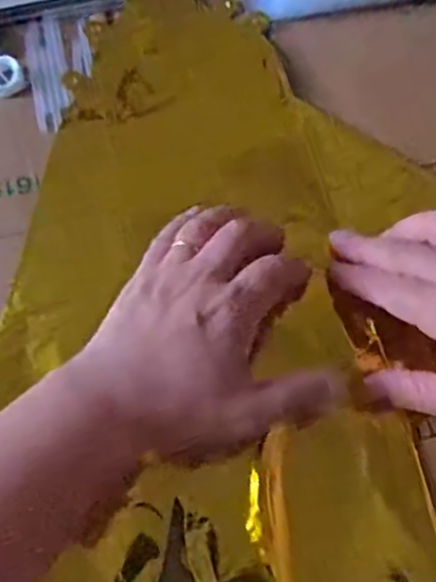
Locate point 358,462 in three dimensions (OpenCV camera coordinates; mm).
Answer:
(73, 89, 336)

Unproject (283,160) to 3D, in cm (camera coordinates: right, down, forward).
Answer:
(4.2, -8.4, 42.6)

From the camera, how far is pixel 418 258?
340 mm

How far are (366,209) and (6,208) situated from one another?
219 millimetres

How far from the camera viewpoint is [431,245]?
34.2 centimetres

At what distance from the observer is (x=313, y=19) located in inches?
19.11

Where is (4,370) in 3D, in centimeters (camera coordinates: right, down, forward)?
(-11.5, 4.3, 34.8)

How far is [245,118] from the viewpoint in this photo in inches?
17.05

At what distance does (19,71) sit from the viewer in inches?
16.97

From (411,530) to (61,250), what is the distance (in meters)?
0.245

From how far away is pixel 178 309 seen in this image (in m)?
0.312

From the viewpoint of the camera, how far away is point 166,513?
12.41 inches

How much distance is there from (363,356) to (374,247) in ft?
0.200

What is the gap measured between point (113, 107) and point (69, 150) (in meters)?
0.044

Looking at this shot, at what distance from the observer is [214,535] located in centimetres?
31.8

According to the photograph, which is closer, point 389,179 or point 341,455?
point 341,455

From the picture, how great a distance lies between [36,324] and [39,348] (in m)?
0.014

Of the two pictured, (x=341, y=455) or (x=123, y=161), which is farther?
(x=123, y=161)

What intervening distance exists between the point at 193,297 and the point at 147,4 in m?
0.254

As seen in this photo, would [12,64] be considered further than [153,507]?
Yes

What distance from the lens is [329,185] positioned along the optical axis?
0.414m
